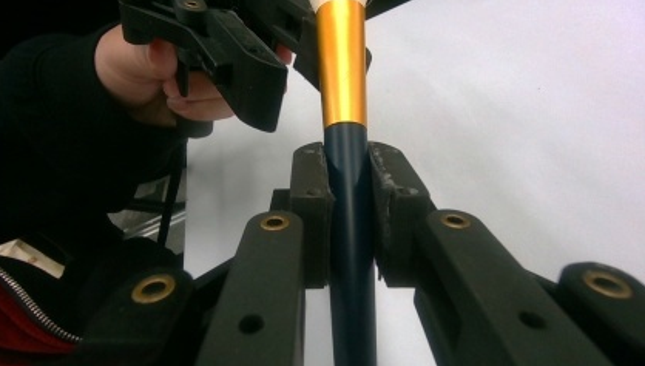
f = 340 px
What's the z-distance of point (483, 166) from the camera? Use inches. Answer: 9.4
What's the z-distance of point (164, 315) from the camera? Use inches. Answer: 1.9
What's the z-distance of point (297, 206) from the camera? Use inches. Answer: 2.9
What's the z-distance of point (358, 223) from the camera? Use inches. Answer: 3.4
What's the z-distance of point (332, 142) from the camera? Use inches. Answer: 3.5
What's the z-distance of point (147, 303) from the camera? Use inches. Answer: 2.0
